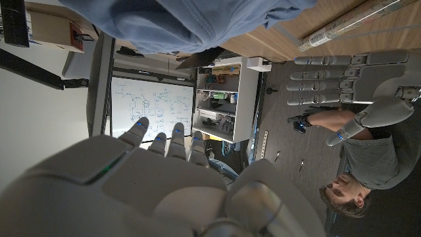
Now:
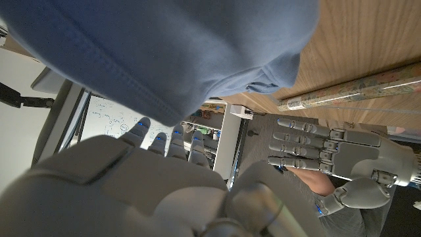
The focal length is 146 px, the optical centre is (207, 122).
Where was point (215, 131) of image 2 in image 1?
[232, 95]
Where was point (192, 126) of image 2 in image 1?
[208, 93]
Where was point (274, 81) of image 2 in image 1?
[294, 2]
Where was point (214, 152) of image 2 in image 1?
[233, 115]
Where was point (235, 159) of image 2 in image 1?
[254, 119]
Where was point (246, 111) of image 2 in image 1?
[264, 62]
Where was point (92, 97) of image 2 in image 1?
[113, 78]
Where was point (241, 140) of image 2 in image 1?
[260, 97]
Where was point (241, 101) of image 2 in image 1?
[258, 50]
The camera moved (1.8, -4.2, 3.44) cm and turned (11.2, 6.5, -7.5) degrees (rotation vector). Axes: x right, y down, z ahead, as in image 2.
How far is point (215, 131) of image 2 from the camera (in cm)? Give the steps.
Same point in image 1: (232, 95)
Lens distortion: small
Corrected for the turn = (232, 95) rotated by (-11.2, -6.5, 7.5) degrees = (216, 126)
Parallax in y = 126 − 131 = -5 px, too small to triangulate
Depth by eye ≈ 205.8 cm
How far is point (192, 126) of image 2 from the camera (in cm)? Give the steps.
Same point in image 1: (208, 93)
Lens distortion: small
Corrected for the turn = (208, 93) rotated by (-11.2, -6.5, 7.5) degrees = (193, 121)
Parallax in y = 121 − 126 = -5 px, too small to triangulate
Depth by eye ≈ 232.1 cm
